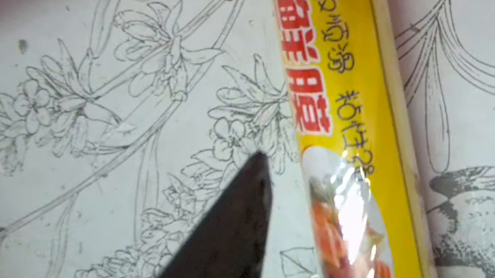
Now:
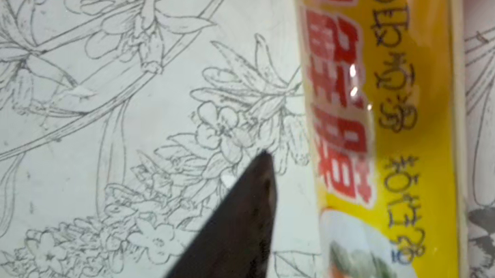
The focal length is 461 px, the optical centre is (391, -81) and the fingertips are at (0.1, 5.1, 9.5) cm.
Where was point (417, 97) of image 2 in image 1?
[352, 43]
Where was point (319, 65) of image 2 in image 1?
[288, 35]
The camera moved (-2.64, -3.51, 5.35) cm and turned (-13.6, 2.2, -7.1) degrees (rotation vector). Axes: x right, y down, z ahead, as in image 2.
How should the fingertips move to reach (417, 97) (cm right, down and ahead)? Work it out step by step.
In image 1: (352, 43)
Lens distortion: small
Without the rotation = (352, 43) rotated by (13.6, -2.2, 7.1) degrees = (328, -75)
Parallax in y = -75 - 97 = -172 px
Pixels from centre = -75 - (-81) = 6 px
Depth = (focal length * move down - pixels from centre * move ahead) / parallax = (461 * (-3.51) - 6 * 5.35) / (-172) = (-1618.11 - 32.1) / (-172) = -1650.21 / (-172) = 9.6 cm
Right of the camera ~ 0.5 cm
Down from the camera ~ 3.5 cm
Offset = (right, down, depth) - fingertips = (0.5, 3.5, 9.6) - (0.1, 5.1, 9.5) = (0.4, -1.6, 0.1) cm
Would closing now pinch that exact spot? maybe
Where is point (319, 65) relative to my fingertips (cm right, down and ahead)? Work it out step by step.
In image 1: (288, 35)
Lens distortion: small
Without the rotation = (288, 35) rotated by (13.6, -2.2, 7.1) degrees = (266, -90)
Parallax in y = -90 - 65 = -155 px
Pixels from centre = -90 - (-81) = -9 px
Depth = (focal length * move down - pixels from centre * move ahead) / parallax = (461 * (-3.51) - (-9) * 5.35) / (-155) = (-1618.11 - (-48.15)) / (-155) = -1569.96 / (-155) = 10.1 cm
Right of the camera ~ -1.6 cm
Down from the camera ~ 3.0 cm
Offset = (right, down, depth) - fingertips = (-1.6, 3.0, 10.1) - (0.1, 5.1, 9.5) = (-1.7, -2.1, 0.6) cm
Would closing now pinch that exact spot? maybe
